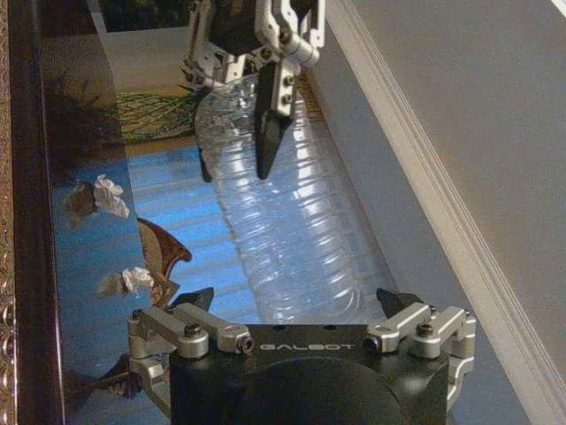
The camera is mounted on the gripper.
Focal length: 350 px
**Question:** camera to point (539, 282) distance pls
**Answer:** ~1.71 meters

**Question:** Please compute the straight-line distance between point (434, 135) and point (530, 265).
**Answer:** ~0.93 meters

**Question:** So how far away from us is point (434, 135) in this picture?
**Answer:** ~2.19 meters

**Question:** quick q: point (466, 250) under 0.9 meters from the cam?
**Answer:** No

**Question:** Next: point (530, 265) or point (377, 19), which is closer to the camera?
**Answer:** Point (530, 265)

**Question:** How far apart are point (539, 282) and point (539, 400) in real space, point to point?
**Answer:** ~0.58 meters

**Question:** Could you estimate how far point (445, 239) is from the camera?
**Answer:** ~2.00 meters

**Question:** Please report the distance between the lens and point (539, 400).
**Answer:** ~1.69 meters

